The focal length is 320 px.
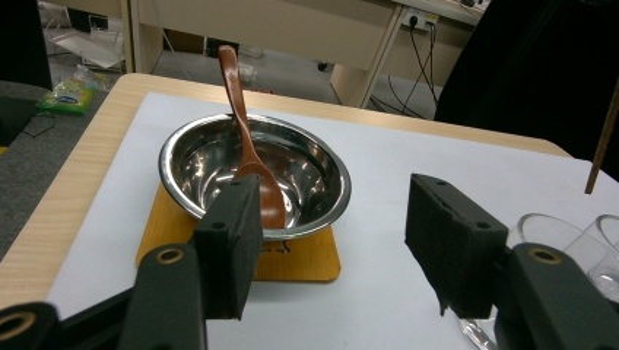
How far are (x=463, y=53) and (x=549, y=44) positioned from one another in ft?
1.087

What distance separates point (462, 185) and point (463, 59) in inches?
53.91

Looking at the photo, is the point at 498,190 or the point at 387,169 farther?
the point at 498,190

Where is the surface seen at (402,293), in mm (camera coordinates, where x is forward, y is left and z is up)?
(237, -70, -89)

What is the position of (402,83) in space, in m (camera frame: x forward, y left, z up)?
(2.628, -0.779, 0.766)

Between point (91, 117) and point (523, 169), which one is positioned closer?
point (523, 169)

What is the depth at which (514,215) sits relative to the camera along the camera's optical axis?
36.3 cm

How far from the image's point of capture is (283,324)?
19.7 cm

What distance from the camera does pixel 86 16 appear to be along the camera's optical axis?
1.767 meters

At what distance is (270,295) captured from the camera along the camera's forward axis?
0.209 metres

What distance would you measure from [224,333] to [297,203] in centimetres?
11.2

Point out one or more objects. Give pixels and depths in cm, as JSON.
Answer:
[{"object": "wooden coaster", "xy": [307, 258], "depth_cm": 23.5}, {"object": "brown spoon", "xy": [251, 156], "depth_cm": 25.5}]

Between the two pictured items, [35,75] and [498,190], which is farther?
[35,75]

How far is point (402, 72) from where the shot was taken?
5.776 feet

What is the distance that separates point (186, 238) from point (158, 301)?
0.592 ft

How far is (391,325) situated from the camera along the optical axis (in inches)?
8.47

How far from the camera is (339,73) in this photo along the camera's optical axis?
2.170 meters

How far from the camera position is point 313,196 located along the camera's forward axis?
256 mm
